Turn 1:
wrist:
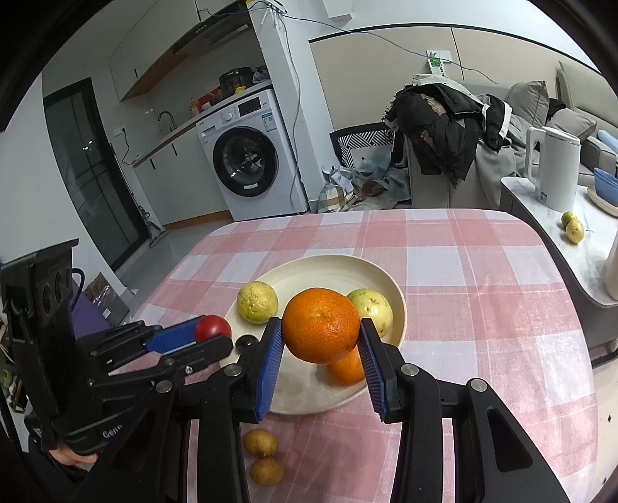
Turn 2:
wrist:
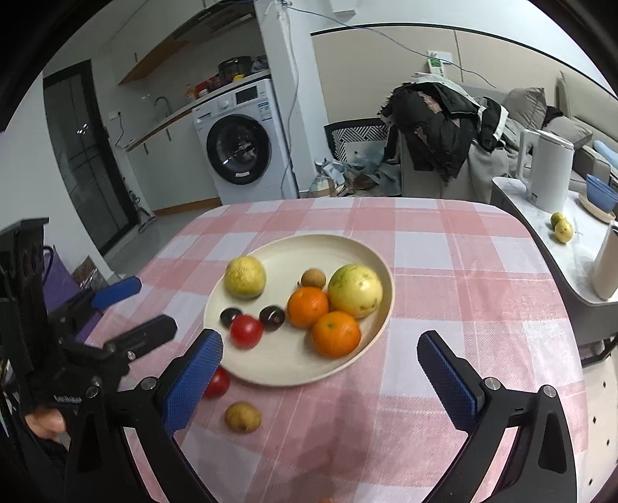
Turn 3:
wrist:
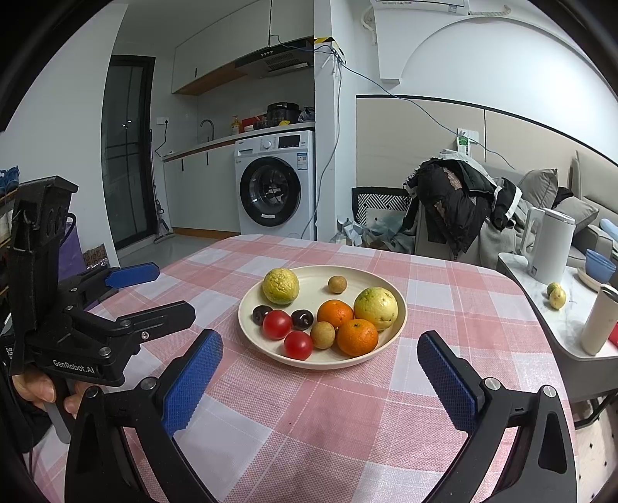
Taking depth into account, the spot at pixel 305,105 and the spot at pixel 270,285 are 204.5 centimetres apart.
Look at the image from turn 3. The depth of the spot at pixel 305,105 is 173.8 centimetres.
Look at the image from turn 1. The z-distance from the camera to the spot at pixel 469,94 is 74.2 centimetres.
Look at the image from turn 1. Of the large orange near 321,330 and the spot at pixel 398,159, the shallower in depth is the large orange near 321,330.
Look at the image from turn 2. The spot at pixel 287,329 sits 22.8 centimetres from the camera.
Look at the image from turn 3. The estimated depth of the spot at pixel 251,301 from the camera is 29.7 centimetres.
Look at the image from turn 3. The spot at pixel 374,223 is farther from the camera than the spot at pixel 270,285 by 160.7 centimetres.
